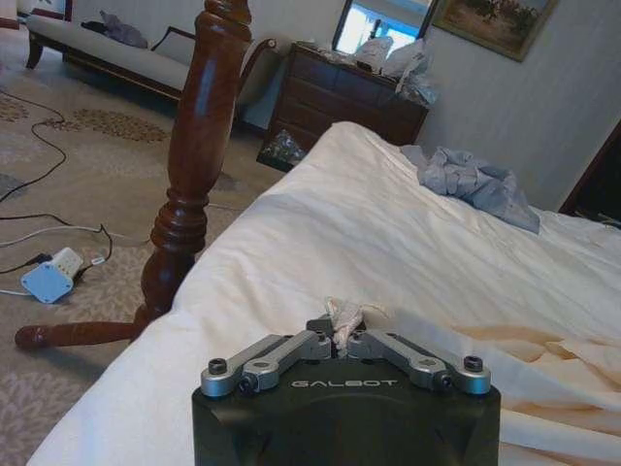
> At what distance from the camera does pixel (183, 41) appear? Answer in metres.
3.357
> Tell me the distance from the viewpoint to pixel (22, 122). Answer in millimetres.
2051
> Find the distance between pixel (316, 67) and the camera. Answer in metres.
2.922
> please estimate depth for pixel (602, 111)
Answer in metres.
3.212
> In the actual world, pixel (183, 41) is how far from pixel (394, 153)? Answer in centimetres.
278.6
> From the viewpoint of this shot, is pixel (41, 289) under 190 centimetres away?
yep
